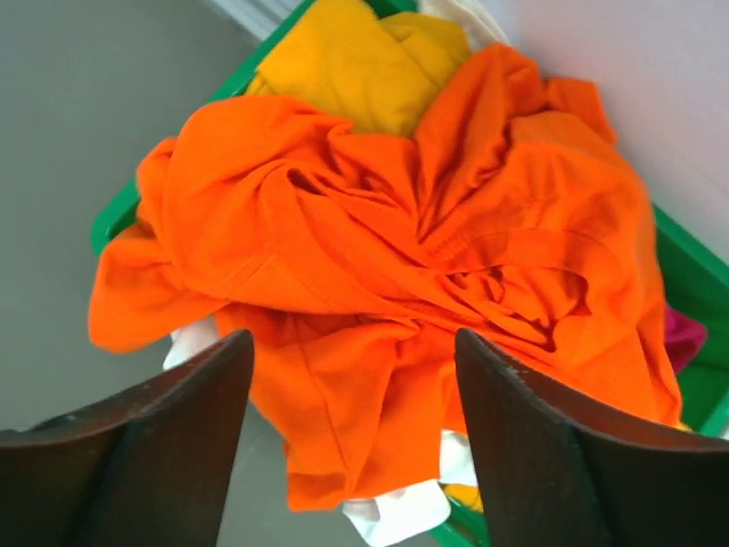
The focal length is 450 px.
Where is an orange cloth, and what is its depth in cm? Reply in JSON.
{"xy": [327, 239], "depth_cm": 21.9}
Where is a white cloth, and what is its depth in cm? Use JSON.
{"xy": [482, 31], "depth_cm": 25.8}
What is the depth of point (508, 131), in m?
0.216
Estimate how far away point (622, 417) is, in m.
0.079
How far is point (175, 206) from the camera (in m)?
0.240
